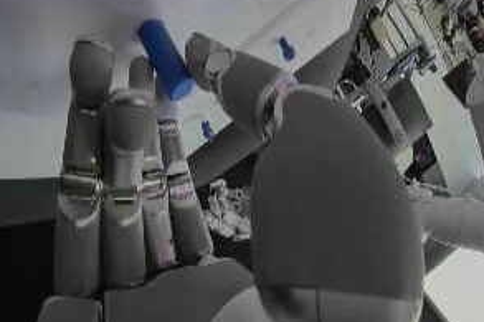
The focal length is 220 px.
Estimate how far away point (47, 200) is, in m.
0.25
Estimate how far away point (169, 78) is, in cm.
10.6
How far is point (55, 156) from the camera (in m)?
0.18
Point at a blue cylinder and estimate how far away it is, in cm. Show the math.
Location: (172, 71)
Edge pixels: (148, 20), (183, 96)
Size in pixels = sqrt((183 - 148)^2 + (96 - 20)^2) = 84 px
Real size ≈ 4.2 cm
Distance = focal length * real size / size in pixels = 220 * 4.2 / 84 = 11.0 cm
